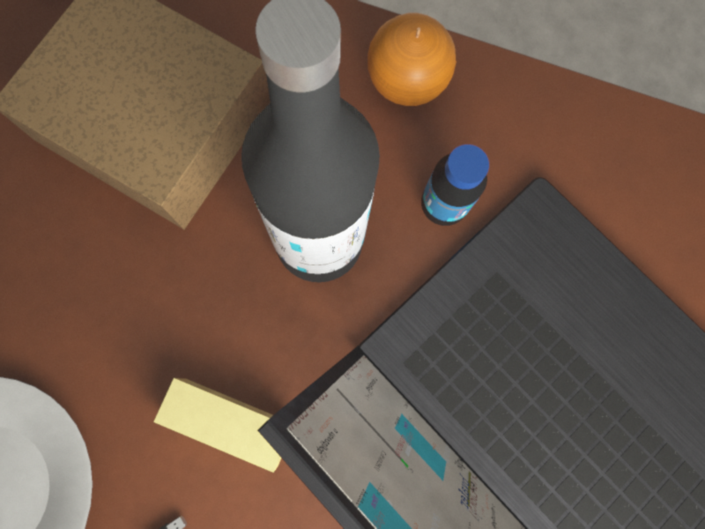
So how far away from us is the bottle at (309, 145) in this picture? The camera sees the bottle at (309, 145) at a depth of 10.4 in.
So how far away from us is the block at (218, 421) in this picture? The camera sees the block at (218, 421) at a depth of 17.0 in.
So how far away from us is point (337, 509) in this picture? The camera sees point (337, 509) at a depth of 10.4 in.
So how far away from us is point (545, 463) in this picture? The camera sees point (545, 463) at a depth of 17.9 in.
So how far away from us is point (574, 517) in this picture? The camera sees point (574, 517) at a depth of 17.6 in.
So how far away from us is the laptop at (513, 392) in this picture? The camera sees the laptop at (513, 392) at a depth of 18.3 in.
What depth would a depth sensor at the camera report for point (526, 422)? The camera sees point (526, 422) at a depth of 18.1 in.
